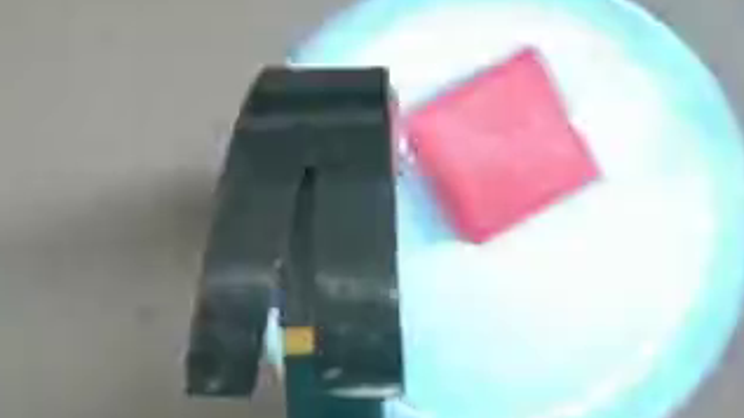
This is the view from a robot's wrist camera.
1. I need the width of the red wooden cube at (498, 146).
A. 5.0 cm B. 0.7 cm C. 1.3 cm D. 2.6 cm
A
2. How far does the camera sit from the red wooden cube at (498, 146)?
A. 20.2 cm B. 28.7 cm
B
